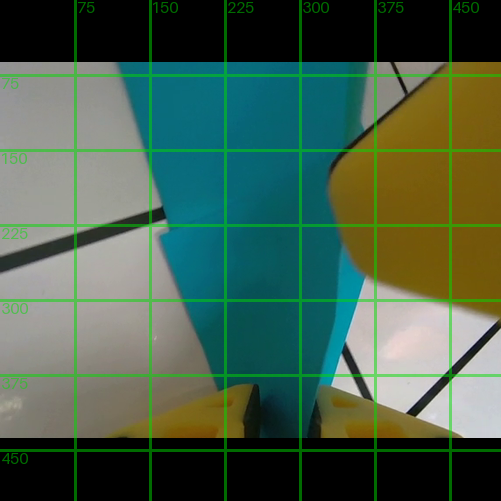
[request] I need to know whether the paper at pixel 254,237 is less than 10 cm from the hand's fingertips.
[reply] Yes.
